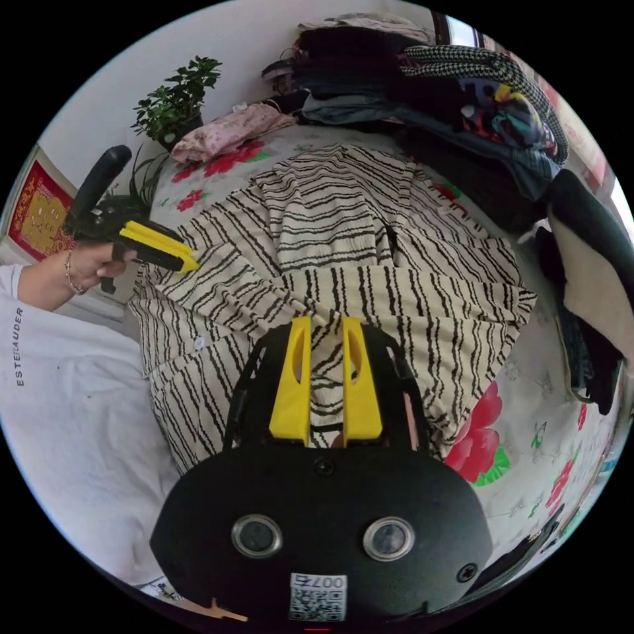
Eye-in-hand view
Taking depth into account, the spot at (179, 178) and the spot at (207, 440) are 108.5 cm apart.
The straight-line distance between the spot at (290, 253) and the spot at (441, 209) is 39.4 cm.
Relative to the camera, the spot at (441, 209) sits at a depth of 35.3 cm.
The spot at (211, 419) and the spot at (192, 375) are 9.0 cm apart.
